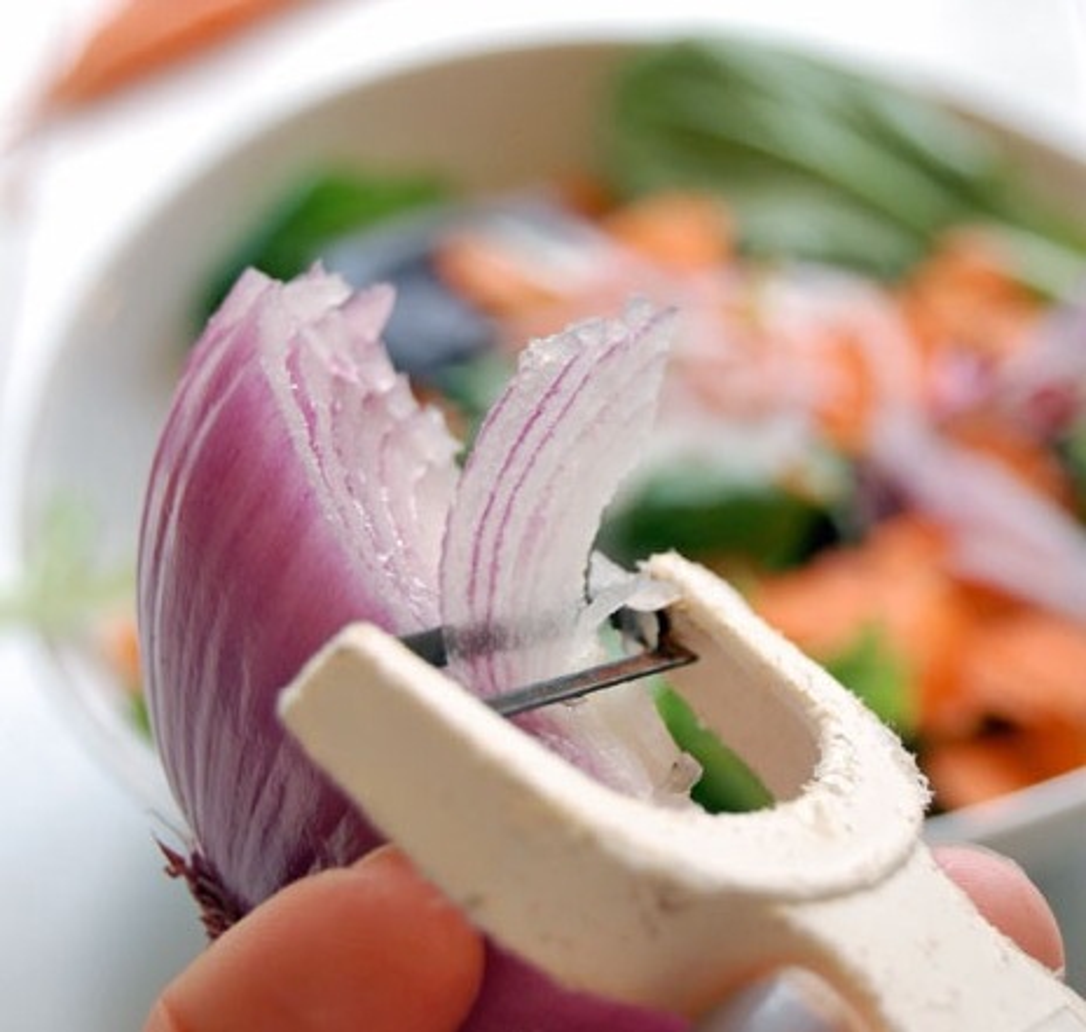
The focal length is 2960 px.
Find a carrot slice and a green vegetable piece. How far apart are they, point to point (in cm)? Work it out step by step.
Carrot slice: pixel (675, 230), depth ≈ 60.5 cm
Green vegetable piece: pixel (319, 223), depth ≈ 60.1 cm
Difference in the image plane ≈ 7.2 cm
Depth difference = 60.5 − 60.1 = 0.4 cm
Straight-line distance = √(difference in the image plane² + depth difference²) = √(7.2² + 0.4²) = 7.2 cm
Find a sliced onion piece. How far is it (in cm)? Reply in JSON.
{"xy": [363, 544], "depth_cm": 33.7}
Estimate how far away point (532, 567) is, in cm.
32.8
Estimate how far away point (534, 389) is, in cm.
32.7
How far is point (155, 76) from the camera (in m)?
0.708
